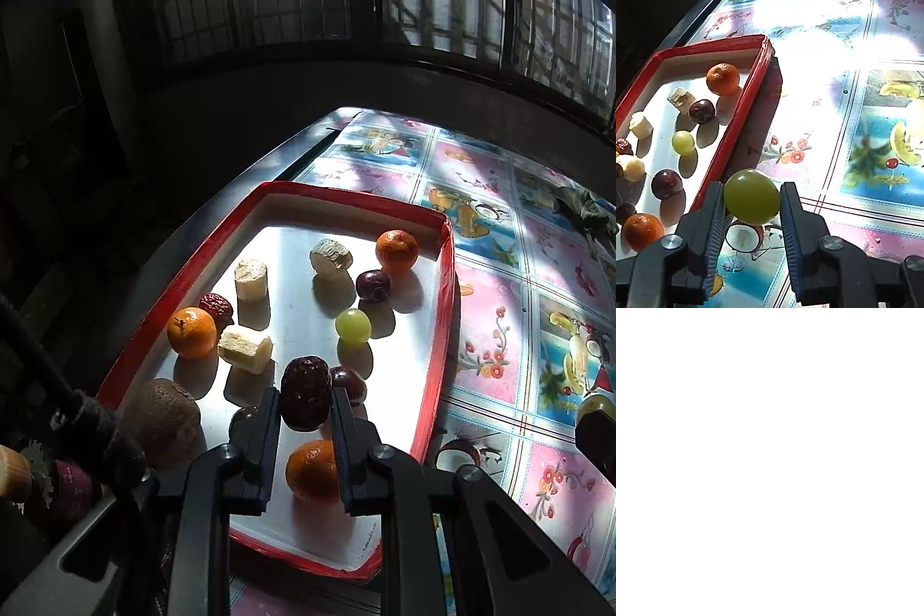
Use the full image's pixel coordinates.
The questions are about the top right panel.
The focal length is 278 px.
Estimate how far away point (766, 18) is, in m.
0.388
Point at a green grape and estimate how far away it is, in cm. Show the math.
Position in the image: (752, 196)
Endpoints: (728, 178), (775, 216)
Size in pixels = sqrt((775 - 728)**2 + (216 - 178)**2) = 60 px
True size ~ 2.6 cm
Depth = focal length * true size / size in pixels = 278 * 2.6 / 60 = 12.0 cm
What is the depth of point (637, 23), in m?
1.834
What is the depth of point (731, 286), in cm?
17.8
